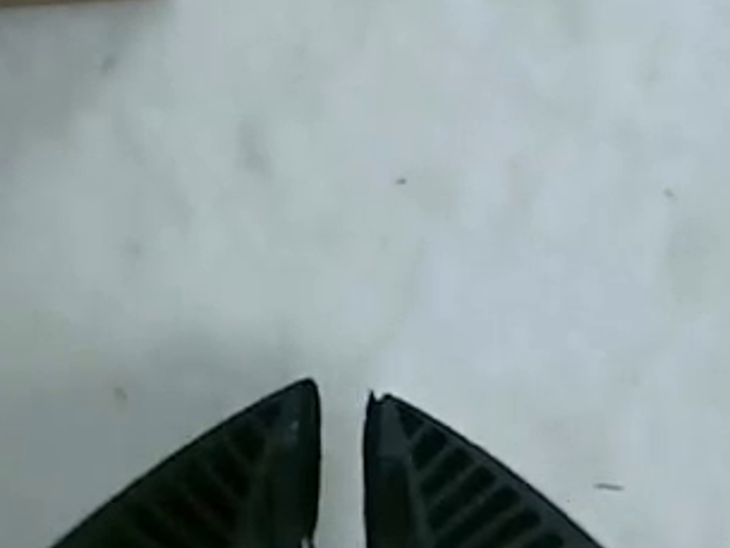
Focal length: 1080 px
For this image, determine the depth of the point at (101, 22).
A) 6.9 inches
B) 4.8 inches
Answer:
A)
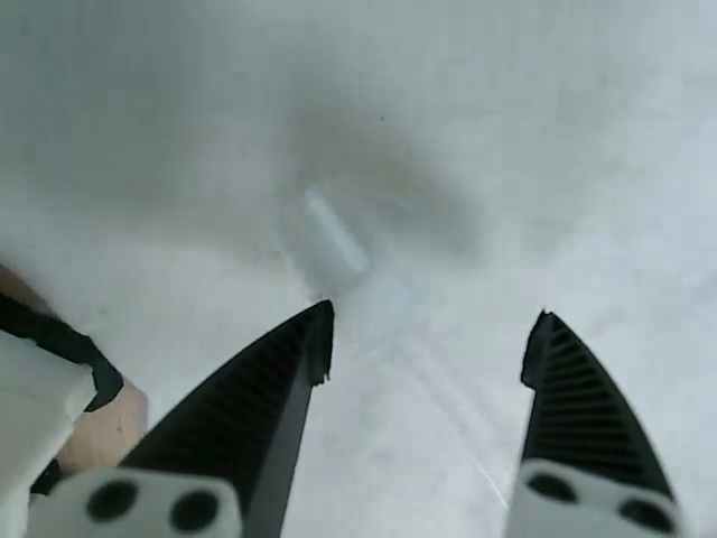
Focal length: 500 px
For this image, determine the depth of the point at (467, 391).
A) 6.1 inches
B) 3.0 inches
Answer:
A)
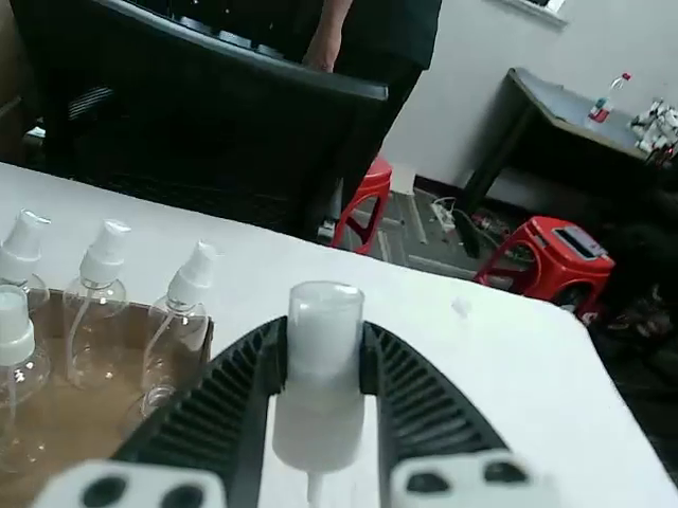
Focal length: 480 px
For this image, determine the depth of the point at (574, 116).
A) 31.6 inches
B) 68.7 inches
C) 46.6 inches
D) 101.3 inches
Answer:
B)
